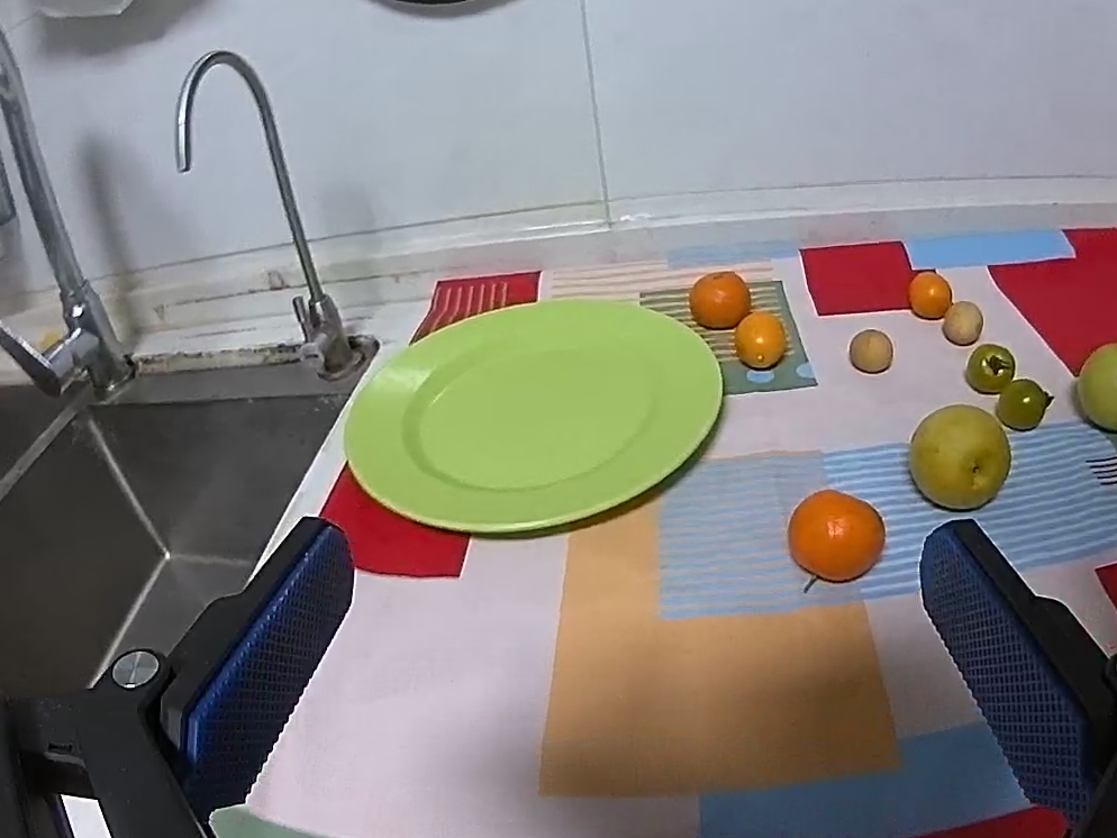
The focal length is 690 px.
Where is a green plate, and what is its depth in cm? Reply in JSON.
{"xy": [523, 418], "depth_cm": 39.6}
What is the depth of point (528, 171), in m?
0.54
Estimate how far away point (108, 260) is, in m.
0.57
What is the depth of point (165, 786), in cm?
4.4
